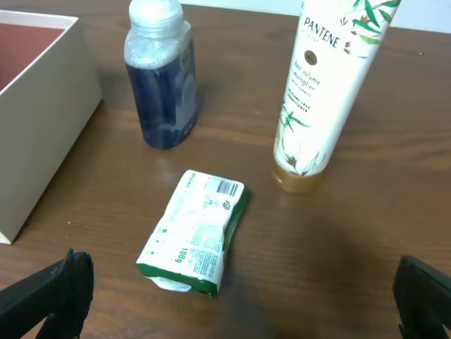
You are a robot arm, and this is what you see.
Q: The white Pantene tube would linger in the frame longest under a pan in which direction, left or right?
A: Right
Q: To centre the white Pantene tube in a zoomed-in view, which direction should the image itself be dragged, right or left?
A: Left
